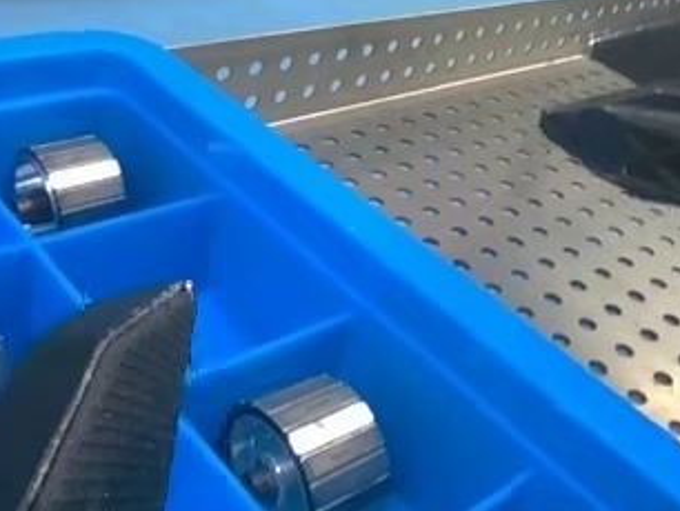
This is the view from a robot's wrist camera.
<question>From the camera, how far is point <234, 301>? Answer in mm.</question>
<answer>The camera is separated from point <234, 301> by 236 mm.</answer>
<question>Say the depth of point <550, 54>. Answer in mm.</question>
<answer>The camera is separated from point <550, 54> by 473 mm.</answer>
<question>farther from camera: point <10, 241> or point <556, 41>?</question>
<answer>Measured from the camera, the farther of point <10, 241> and point <556, 41> is point <556, 41>.</answer>
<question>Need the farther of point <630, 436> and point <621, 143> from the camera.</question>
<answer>Of the two, point <630, 436> and point <621, 143>, the farther is point <621, 143>.</answer>
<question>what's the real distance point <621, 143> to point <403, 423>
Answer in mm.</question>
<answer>A string stretched from point <621, 143> to point <403, 423> would measure 83 mm.</answer>
